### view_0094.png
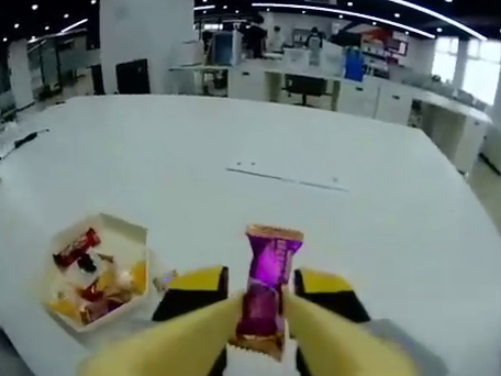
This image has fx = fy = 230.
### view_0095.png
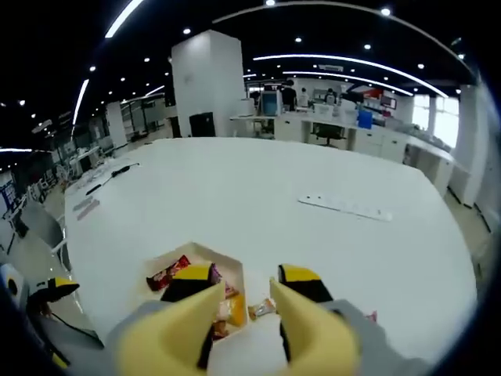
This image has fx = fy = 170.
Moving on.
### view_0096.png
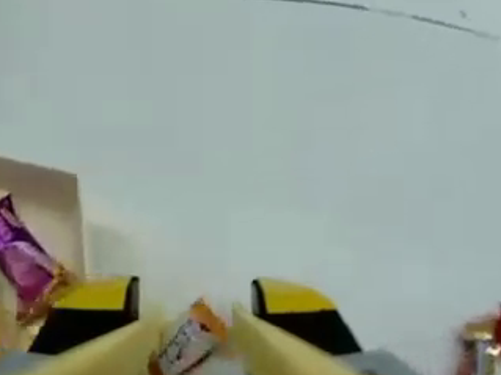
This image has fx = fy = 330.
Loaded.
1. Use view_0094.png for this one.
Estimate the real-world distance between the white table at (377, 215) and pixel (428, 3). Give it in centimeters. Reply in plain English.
About 517cm apart.
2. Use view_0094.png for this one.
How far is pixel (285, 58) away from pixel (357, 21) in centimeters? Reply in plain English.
That's roughly 409cm.
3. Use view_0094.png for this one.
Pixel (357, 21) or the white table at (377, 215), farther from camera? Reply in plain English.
pixel (357, 21)
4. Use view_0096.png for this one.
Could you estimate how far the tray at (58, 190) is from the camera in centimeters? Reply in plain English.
Maybe 14cm.
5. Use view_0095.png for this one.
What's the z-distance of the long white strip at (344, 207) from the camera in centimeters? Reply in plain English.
Its depth is about 41cm.
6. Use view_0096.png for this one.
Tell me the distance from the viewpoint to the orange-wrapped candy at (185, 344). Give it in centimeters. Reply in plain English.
It's roughly 12cm from the lens.
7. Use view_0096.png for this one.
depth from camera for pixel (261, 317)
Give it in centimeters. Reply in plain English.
9cm.
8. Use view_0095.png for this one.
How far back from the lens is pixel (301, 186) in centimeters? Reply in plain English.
Close to 52cm.
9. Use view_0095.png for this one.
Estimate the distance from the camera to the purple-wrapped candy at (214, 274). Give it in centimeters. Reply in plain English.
The purple-wrapped candy at (214, 274) sits about 9cm away.
